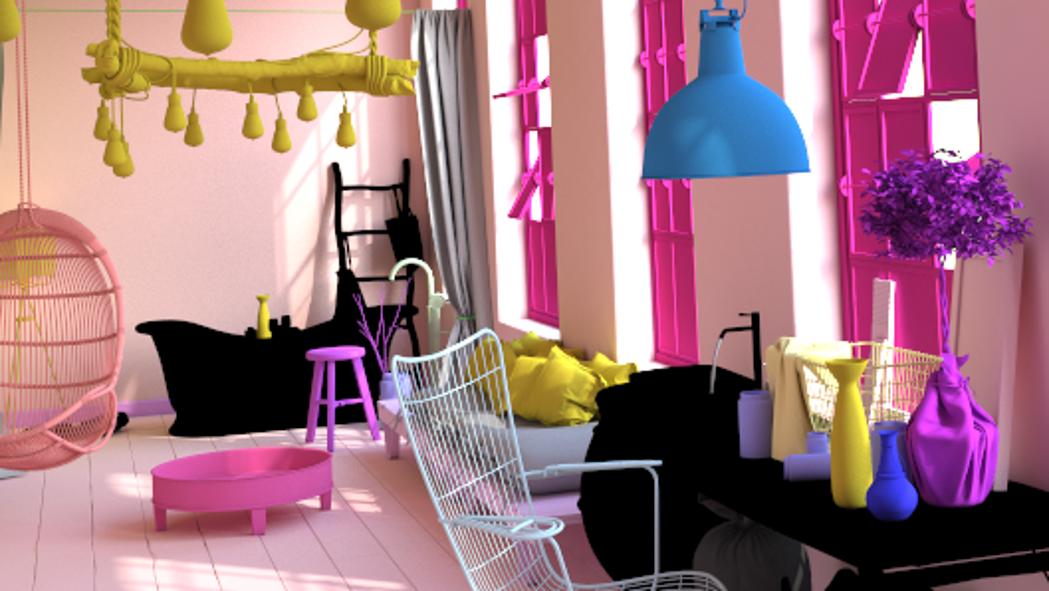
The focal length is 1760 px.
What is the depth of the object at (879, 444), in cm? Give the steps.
Opposite edges: (878, 420), (880, 477)
True span ~ 15.4 cm
Apparent span = sqrt((880 - 878)**2 + (477 - 420)**2) = 57 px
Distance from the camera = focal length * true span / apparent span = 1760 * 15.4 / 57 = 475.5 cm
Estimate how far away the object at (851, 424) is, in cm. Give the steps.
Opposite edges: (845, 356), (855, 509)
True span ~ 40.8 cm
Apparent span = sqrt((855 - 845)**2 + (509 - 356)**2) = 153 px
Distance from the camera = focal length * true span / apparent span = 1760 * 40.8 / 153 = 469.3 cm
